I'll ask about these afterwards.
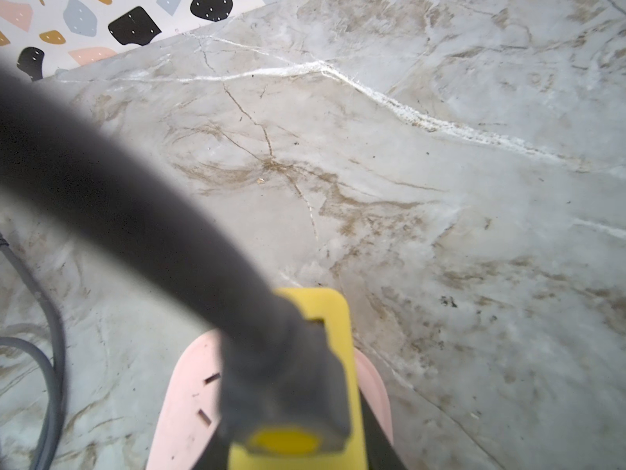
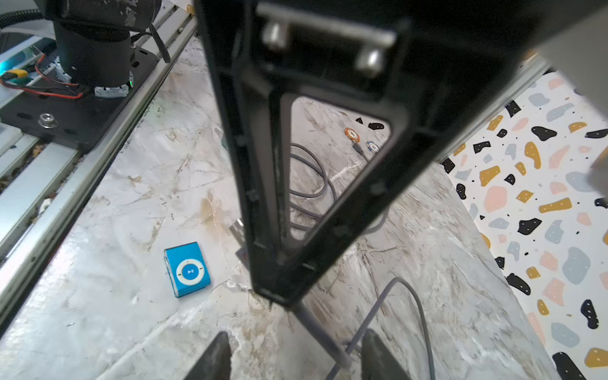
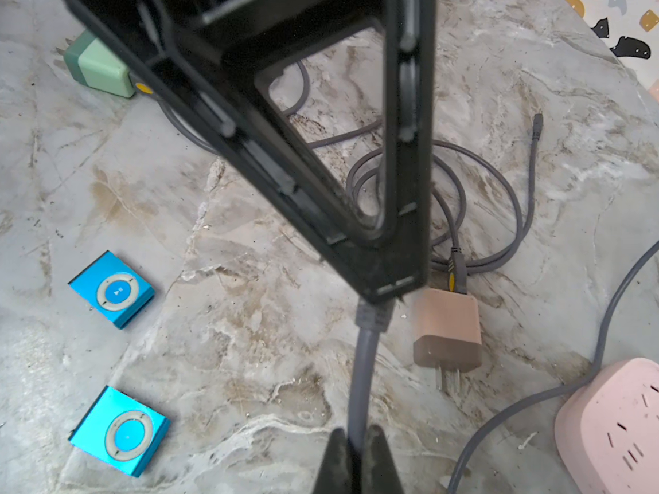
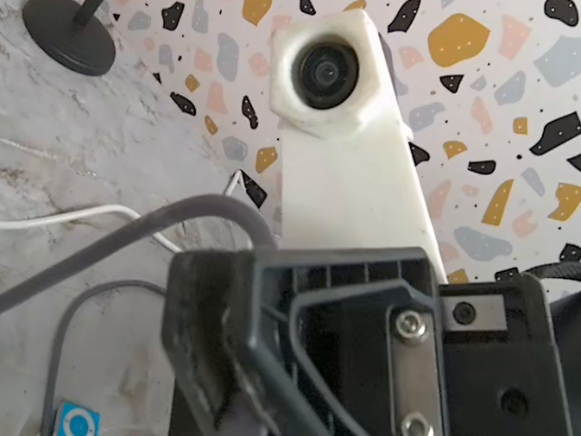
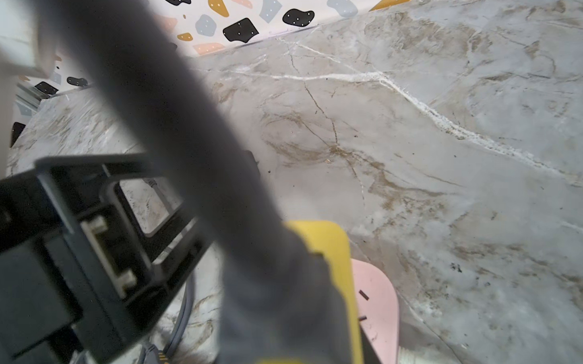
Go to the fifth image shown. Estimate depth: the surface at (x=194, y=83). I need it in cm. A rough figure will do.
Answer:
5
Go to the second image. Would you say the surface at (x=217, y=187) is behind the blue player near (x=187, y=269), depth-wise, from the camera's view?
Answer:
yes
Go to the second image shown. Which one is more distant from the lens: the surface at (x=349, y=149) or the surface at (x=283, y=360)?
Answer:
surface at (x=349, y=149)
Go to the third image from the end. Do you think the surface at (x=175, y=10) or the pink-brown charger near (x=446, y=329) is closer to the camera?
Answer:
surface at (x=175, y=10)
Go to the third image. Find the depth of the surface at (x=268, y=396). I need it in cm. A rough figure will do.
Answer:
24
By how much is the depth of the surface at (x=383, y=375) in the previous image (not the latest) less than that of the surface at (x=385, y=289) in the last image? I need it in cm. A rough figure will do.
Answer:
4
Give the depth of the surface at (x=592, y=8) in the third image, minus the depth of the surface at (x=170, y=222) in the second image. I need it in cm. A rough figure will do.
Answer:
27
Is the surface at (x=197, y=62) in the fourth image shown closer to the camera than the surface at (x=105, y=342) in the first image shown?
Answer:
no
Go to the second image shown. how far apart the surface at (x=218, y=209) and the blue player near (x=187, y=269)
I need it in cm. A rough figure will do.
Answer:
8
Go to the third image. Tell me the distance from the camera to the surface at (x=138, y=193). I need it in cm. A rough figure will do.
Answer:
29
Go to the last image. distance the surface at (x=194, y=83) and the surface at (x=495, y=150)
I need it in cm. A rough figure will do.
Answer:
26
